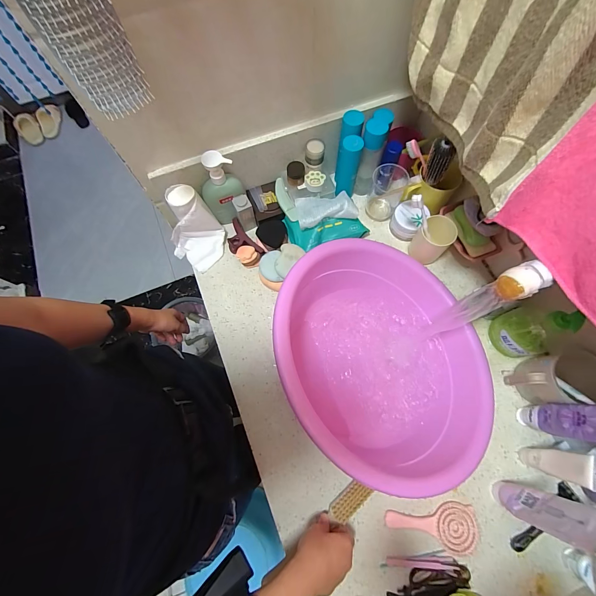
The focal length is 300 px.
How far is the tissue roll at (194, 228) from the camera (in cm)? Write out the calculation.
Opposite edges: (187, 184), (202, 273)
Real size ≈ 18.3 cm
Size in the image = √((202 - 187)² + (273 - 184)²) = 90 px
Distance = focal length × real size / size in the image = 300 × 18.3 / 90 = 61.0 cm
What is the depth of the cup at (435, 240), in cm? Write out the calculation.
Opposite edges: (450, 218), (415, 260)
Real size ≈ 11.1 cm
Size in the image = √((450 - 415)² + (260 - 218)²) = 55 px
Distance = focal length × real size / size in the image = 300 × 11.1 / 55 = 60.5 cm
